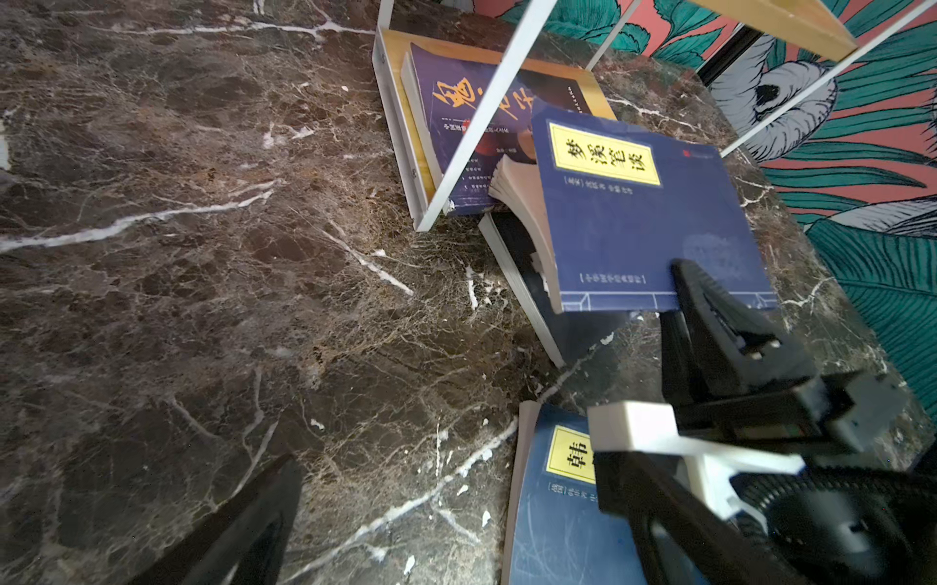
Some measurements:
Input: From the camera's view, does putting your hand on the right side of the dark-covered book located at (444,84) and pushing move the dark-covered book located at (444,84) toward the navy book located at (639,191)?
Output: no
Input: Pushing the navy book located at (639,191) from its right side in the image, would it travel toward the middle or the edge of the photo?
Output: the middle
